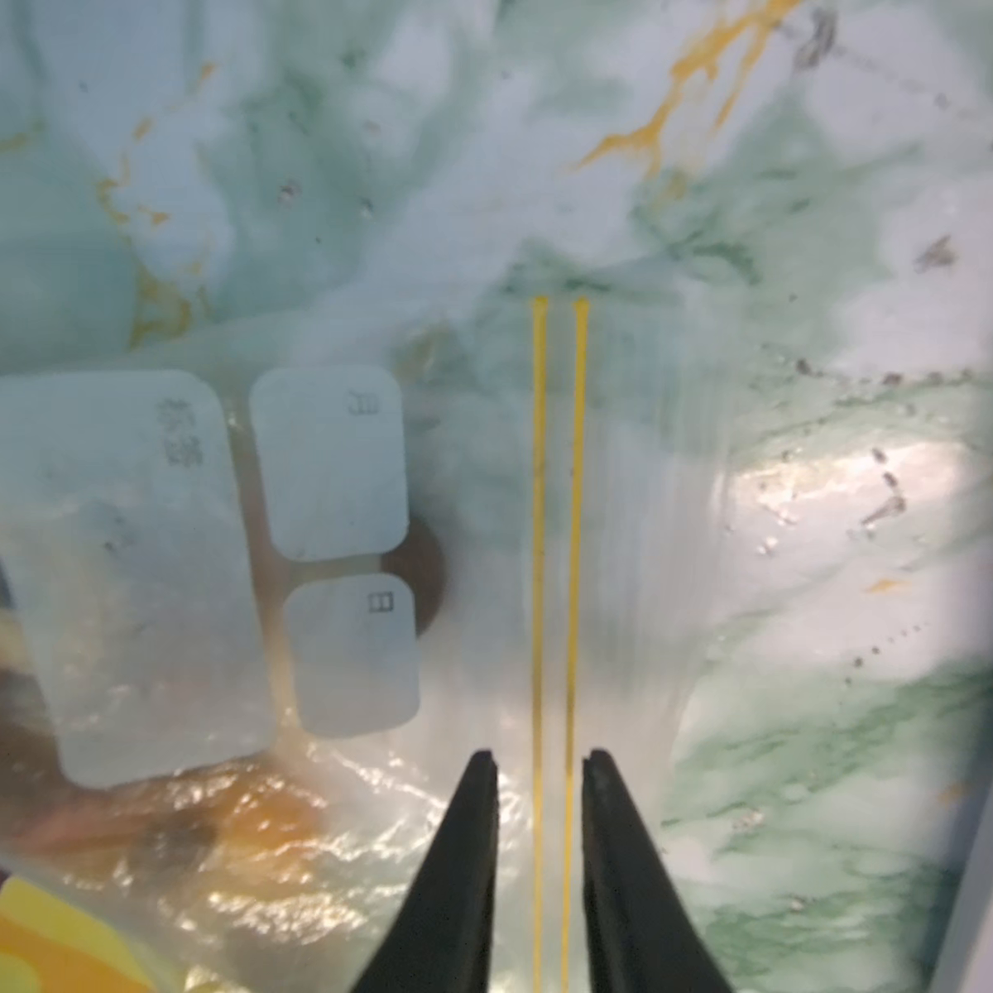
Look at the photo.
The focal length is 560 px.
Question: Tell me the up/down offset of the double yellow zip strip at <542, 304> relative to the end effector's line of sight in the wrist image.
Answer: 72 mm up.

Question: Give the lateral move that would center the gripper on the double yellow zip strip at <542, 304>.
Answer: 2 mm right.

